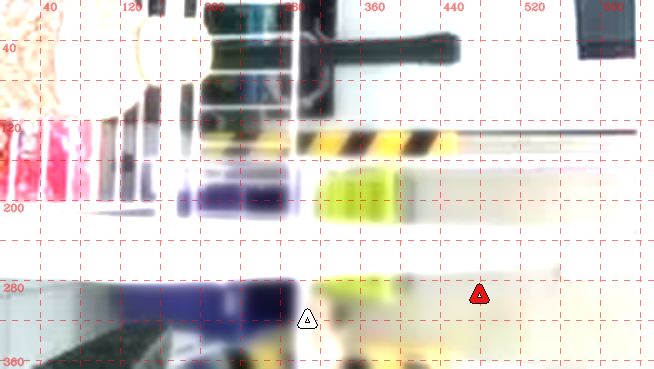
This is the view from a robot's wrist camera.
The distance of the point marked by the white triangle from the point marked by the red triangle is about 52 cm.
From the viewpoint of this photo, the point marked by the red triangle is 216 cm away.
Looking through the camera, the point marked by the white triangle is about 195 cm away.
